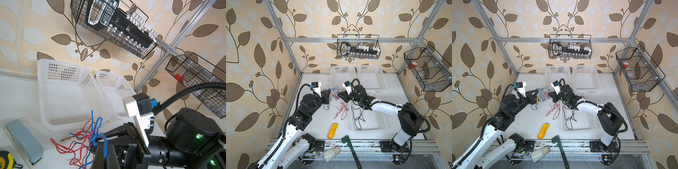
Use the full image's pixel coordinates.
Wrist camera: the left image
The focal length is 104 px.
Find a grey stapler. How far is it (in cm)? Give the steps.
Pixel: (24, 140)
Edge pixels: (11, 121), (39, 163)
Span in pixels = √((39 − 11)² + (163 − 121)²) = 50 px
Real span ≈ 14.7 cm
Distance = focal length × real span / span in pixels = 104 × 14.7 / 50 = 30.6 cm
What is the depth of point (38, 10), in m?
0.388
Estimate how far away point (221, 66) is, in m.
0.565
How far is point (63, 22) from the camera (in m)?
0.442
